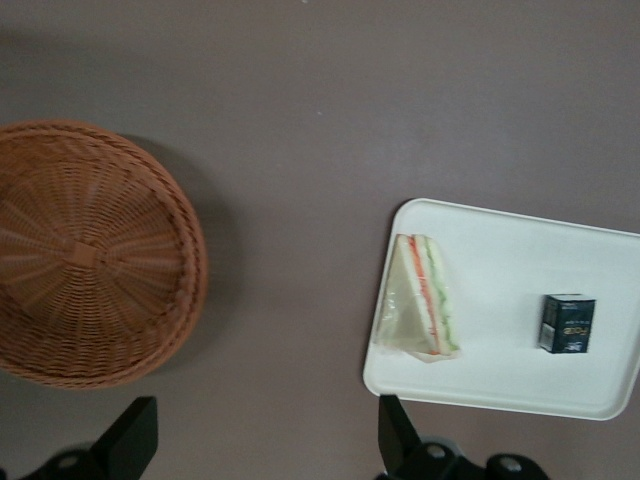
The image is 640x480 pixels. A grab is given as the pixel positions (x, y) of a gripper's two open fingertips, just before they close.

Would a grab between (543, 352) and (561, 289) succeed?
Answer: Yes

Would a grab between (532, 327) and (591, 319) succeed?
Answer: Yes

